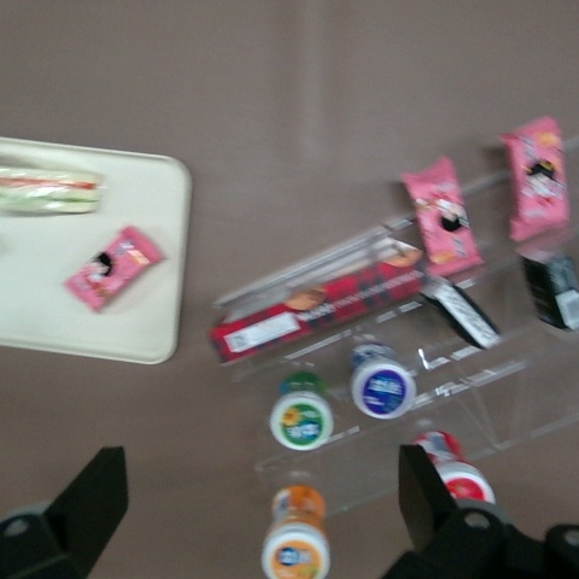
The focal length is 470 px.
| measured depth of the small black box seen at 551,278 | 17 inches |
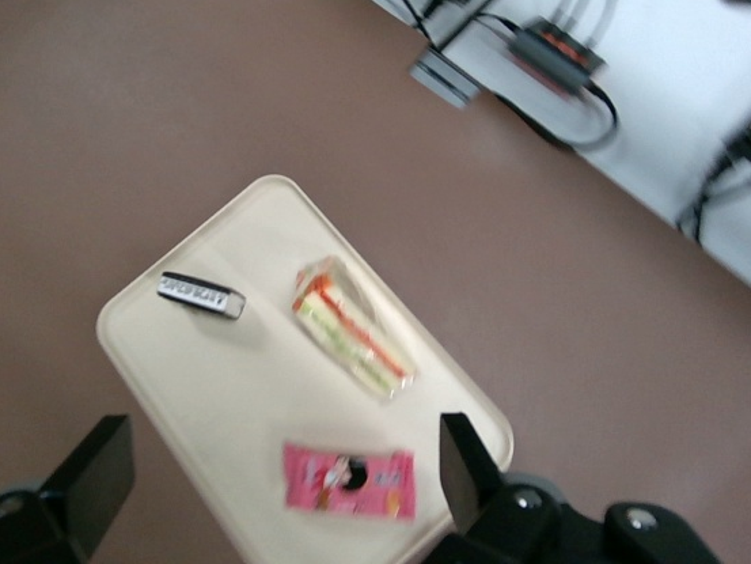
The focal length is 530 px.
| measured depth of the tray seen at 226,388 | 21 inches |
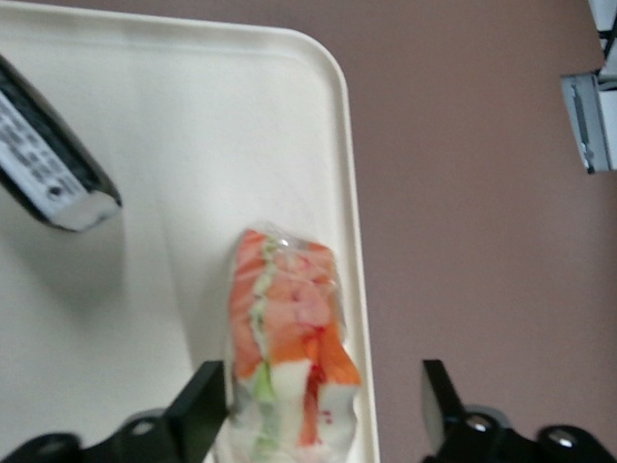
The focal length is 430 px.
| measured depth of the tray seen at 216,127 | 9 inches |
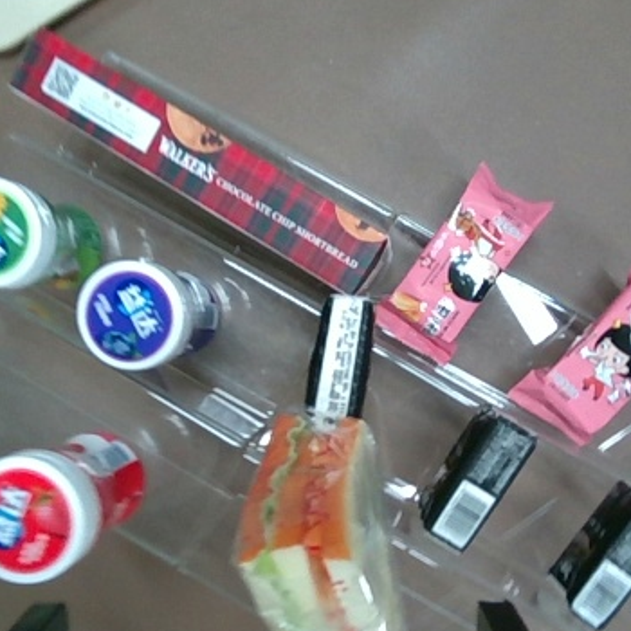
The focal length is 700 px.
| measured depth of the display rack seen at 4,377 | 21 inches |
